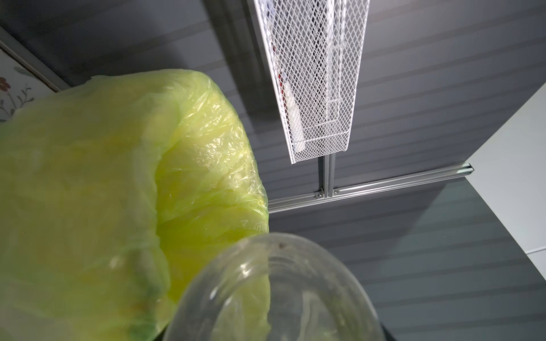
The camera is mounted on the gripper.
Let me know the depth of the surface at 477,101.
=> ~459 millimetres
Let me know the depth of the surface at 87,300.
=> ~79 millimetres
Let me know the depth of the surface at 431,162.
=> ~654 millimetres
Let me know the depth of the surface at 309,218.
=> ~727 millimetres
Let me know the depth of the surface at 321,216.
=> ~720 millimetres
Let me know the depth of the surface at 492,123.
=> ~528 millimetres
